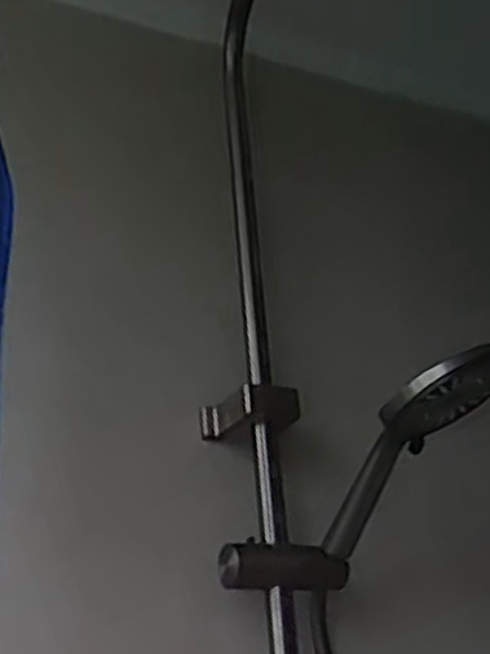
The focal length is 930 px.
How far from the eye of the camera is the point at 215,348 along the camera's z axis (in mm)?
878

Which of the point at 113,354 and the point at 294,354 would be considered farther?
the point at 294,354

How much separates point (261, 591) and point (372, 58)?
2.023 ft

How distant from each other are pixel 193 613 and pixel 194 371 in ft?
0.75

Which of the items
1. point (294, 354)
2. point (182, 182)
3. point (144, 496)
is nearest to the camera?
point (144, 496)

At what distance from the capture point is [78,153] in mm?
977

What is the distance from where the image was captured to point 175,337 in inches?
35.16

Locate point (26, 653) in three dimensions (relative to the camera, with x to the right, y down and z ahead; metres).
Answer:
(-0.191, 0.285, 0.783)

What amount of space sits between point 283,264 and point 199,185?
0.21 meters

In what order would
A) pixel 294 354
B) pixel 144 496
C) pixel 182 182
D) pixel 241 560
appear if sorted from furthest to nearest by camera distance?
pixel 294 354 > pixel 182 182 > pixel 144 496 > pixel 241 560

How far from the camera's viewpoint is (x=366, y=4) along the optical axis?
1070 mm

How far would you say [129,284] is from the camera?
3.021 feet

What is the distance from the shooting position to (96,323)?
0.91m

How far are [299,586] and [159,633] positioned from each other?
0.418 ft

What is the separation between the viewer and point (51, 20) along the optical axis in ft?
3.21

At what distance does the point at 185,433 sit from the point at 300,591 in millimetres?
180

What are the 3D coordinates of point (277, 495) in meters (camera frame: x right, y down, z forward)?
(0.028, 0.146, 0.792)

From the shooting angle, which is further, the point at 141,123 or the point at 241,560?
the point at 141,123

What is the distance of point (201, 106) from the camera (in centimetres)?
97.2

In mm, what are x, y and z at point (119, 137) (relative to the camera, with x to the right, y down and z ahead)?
(-130, -194, 982)

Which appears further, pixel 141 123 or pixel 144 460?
pixel 141 123

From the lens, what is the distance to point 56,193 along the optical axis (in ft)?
3.16

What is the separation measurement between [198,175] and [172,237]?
0.232ft
